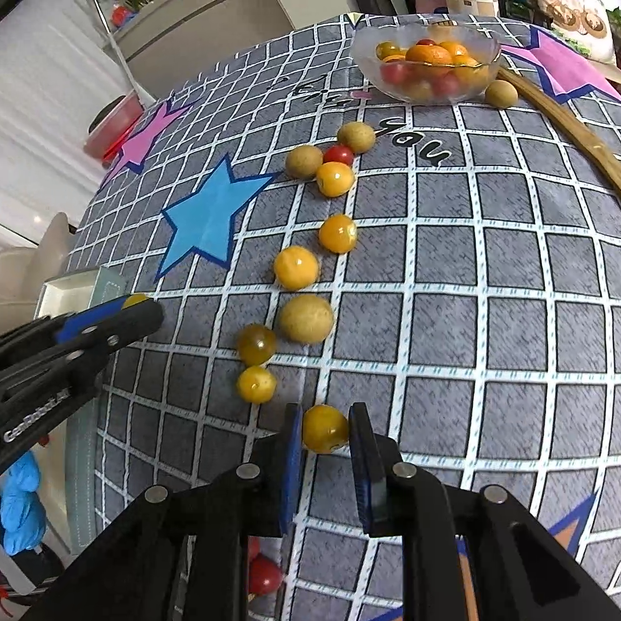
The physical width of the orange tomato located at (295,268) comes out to 1.0 inches.
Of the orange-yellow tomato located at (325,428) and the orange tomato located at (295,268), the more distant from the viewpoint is the orange tomato.
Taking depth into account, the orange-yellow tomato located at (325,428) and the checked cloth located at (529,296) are 4.7 inches apart.
